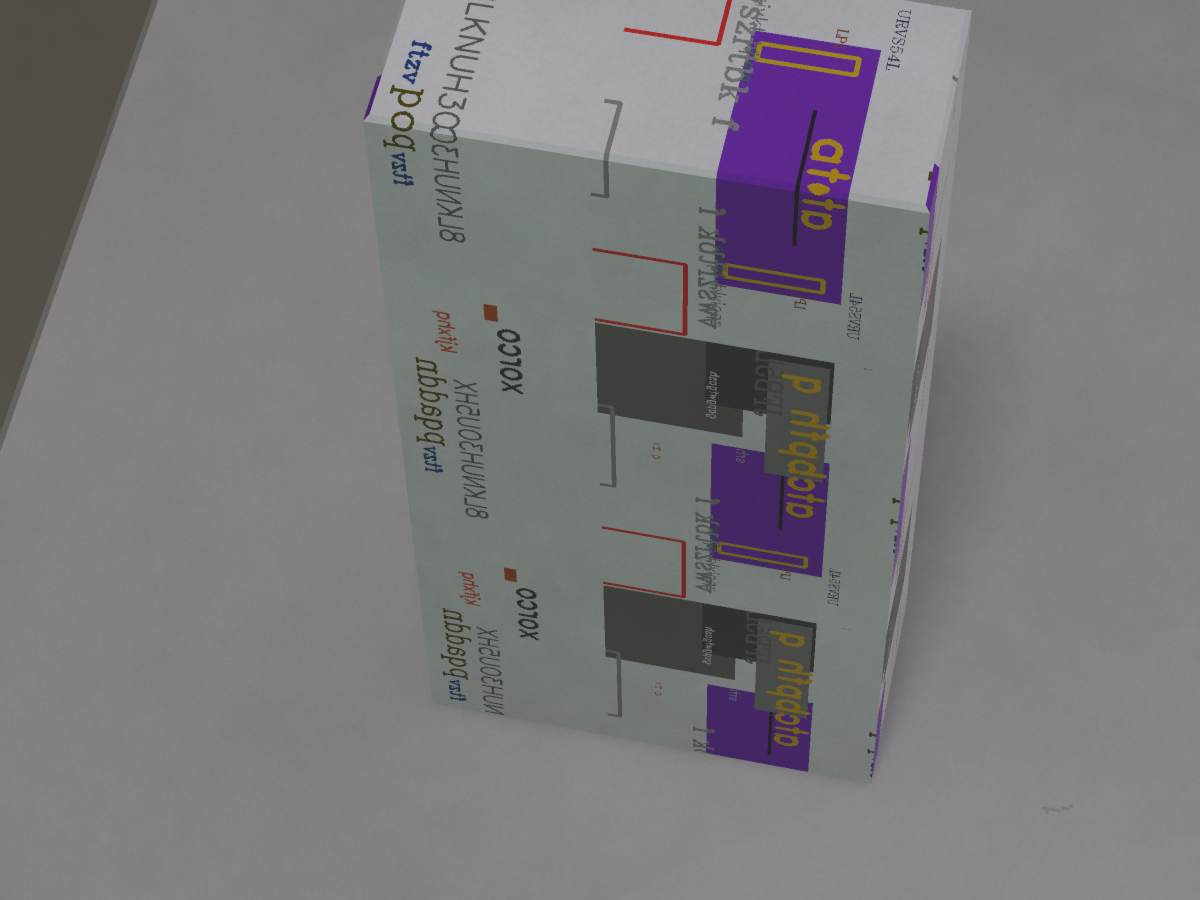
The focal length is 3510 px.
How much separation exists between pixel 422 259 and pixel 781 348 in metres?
0.056

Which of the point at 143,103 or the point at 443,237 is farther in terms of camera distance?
the point at 143,103

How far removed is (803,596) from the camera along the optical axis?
594 millimetres

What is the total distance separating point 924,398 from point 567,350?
0.235 feet

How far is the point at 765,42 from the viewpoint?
51.4cm

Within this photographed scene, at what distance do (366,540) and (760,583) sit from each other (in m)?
0.110

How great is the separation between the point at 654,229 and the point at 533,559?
0.104m

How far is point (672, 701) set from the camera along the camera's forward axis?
0.635 m

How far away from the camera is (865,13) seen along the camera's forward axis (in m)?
0.517

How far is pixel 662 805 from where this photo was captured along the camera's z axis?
2.113ft

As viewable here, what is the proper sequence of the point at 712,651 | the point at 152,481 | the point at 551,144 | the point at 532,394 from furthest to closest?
the point at 152,481 > the point at 712,651 > the point at 532,394 > the point at 551,144

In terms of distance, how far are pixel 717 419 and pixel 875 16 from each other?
0.073m

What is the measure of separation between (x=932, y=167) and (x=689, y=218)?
0.120 ft

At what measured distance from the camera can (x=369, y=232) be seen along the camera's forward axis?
0.716 metres

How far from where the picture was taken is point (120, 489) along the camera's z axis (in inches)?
26.91

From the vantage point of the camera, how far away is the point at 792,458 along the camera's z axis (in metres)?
0.559

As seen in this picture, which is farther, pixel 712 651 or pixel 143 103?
pixel 143 103

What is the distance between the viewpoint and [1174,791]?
0.644 metres

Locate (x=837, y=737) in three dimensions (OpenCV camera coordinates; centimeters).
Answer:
(4.3, 5.2, 63.3)

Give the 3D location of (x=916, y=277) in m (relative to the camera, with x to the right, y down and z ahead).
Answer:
(0.046, -0.025, 0.511)

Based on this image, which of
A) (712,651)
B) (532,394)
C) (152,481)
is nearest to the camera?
(532,394)

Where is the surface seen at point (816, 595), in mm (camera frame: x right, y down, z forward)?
(37, 25, 593)
